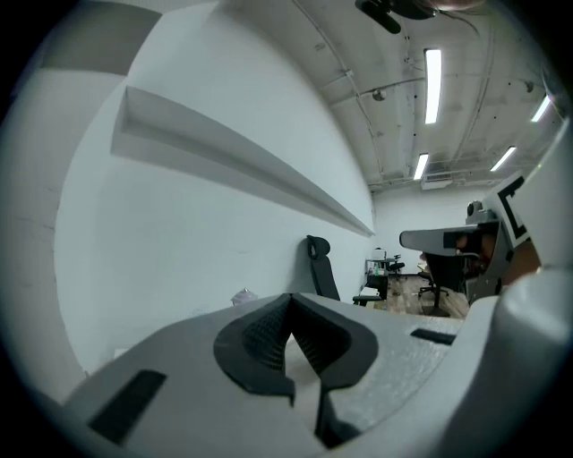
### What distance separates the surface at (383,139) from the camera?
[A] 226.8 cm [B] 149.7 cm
[A] 226.8 cm

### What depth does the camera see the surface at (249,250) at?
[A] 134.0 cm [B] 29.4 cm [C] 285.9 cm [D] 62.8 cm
[D] 62.8 cm

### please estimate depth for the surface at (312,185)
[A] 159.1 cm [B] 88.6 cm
[B] 88.6 cm

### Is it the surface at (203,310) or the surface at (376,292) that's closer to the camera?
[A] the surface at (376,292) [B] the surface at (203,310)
[B] the surface at (203,310)

